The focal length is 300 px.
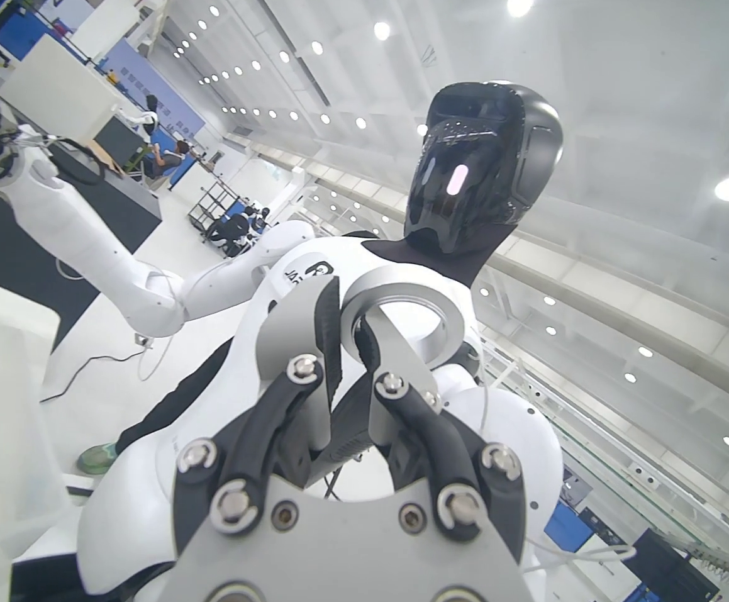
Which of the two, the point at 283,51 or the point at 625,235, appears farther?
the point at 283,51

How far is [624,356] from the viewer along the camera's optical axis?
472.6 centimetres

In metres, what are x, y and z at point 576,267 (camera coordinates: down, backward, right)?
(-0.517, -4.733, 3.288)

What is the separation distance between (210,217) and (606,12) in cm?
590.6

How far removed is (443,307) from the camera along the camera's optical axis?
0.121m

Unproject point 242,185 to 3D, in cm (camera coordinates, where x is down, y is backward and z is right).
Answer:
(-245.1, -619.4, -257.7)

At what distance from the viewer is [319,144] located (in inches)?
278.72

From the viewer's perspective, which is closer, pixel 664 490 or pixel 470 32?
pixel 470 32

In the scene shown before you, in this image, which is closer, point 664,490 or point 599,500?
point 664,490

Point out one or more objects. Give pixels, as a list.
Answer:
- ring [399,280]

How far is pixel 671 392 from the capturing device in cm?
455.7

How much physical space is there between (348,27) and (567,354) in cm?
683.6

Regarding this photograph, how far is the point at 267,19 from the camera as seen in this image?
5131 mm

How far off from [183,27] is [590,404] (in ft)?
36.530

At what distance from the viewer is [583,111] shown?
3.376 metres

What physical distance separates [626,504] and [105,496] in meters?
6.904

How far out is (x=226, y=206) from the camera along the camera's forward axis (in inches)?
225.38

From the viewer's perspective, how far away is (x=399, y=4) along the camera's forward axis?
3.551 m
